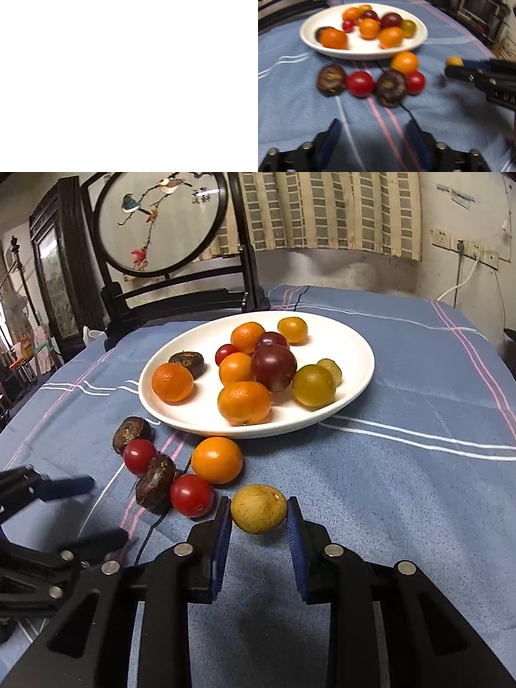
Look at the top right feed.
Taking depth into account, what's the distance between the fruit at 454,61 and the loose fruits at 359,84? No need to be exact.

5 in

